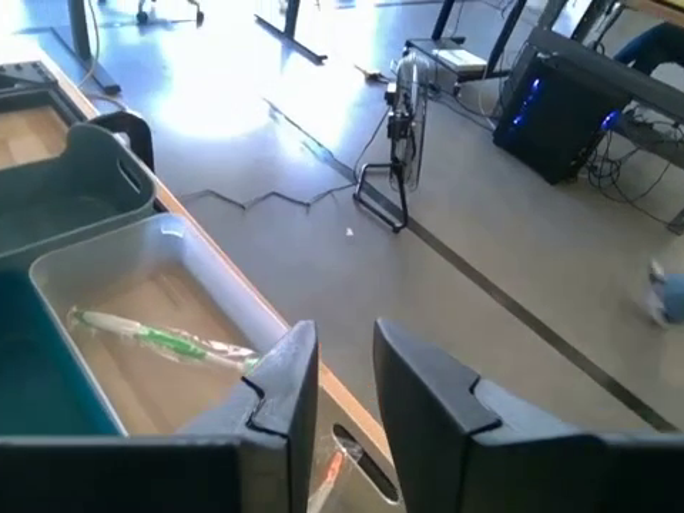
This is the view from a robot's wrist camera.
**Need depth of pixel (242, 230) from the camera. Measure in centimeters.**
about 176.7 cm

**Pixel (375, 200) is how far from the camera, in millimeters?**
about 2077 mm

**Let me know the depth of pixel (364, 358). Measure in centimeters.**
about 148.3 cm

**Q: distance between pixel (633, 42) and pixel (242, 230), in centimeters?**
about 254.2 cm

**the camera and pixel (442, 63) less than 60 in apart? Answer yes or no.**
no

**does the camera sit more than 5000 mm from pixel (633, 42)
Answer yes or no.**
no

